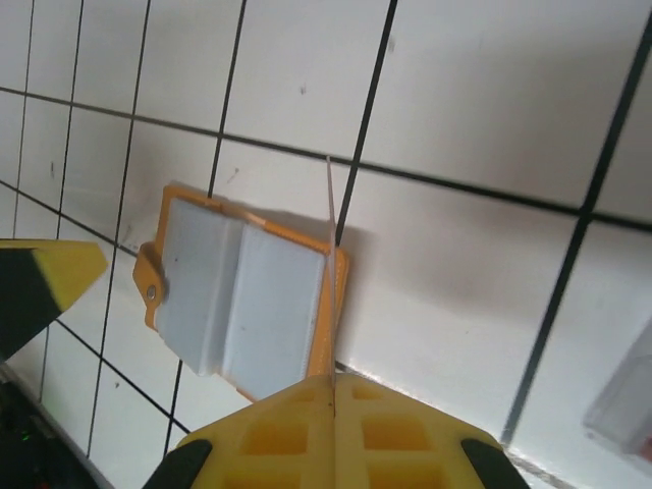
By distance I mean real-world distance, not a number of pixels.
Measure pixel (x=32, y=362) to pixel (x=159, y=83), straight line.
=> 33.4 cm.
How distant is pixel (x=507, y=152) from pixel (x=607, y=50)?
=> 4.5 cm.
Estimate depth: pixel (x=151, y=35).
=> 28.5 cm.
From where this photo was taken, how far away is pixel (x=507, y=152)?
=> 15.8 cm.
